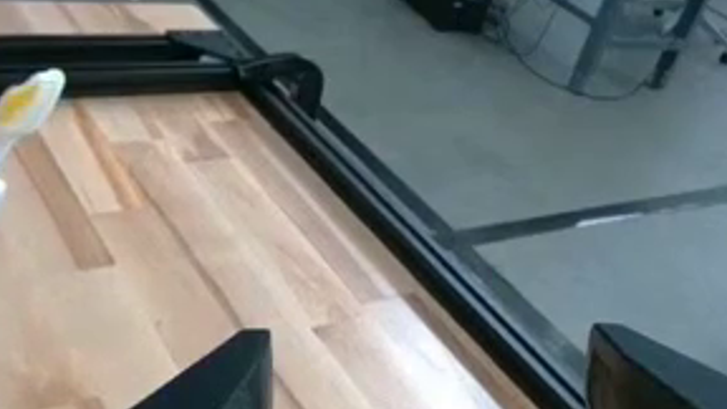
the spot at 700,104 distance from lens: 144.6 inches
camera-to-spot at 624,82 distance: 144.7 inches
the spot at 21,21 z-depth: 28.0 inches
